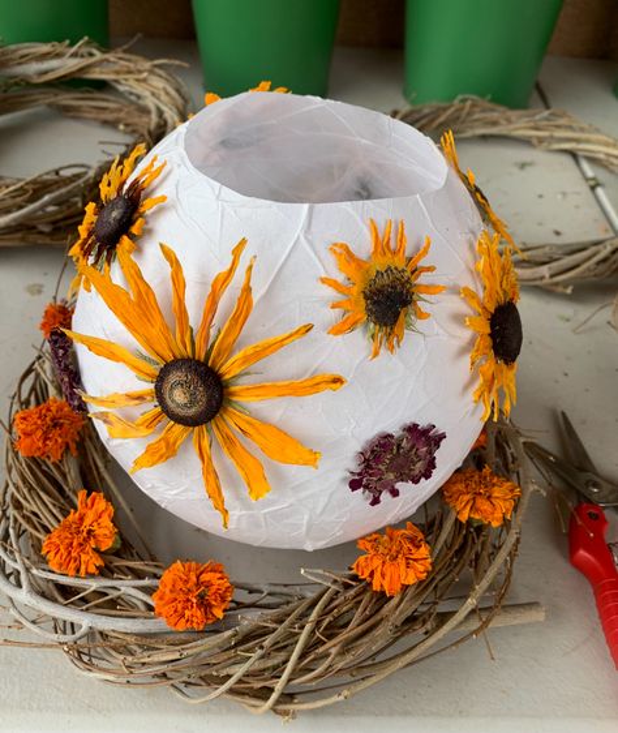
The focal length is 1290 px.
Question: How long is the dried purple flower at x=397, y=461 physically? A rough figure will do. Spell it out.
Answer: five centimetres

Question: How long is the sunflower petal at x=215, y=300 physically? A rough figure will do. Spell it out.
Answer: six centimetres

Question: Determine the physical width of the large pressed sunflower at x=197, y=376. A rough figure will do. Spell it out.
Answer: thirteen centimetres

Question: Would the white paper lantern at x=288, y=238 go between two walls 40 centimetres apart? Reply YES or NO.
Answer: YES

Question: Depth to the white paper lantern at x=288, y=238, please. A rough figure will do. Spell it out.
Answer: fifty-eight centimetres

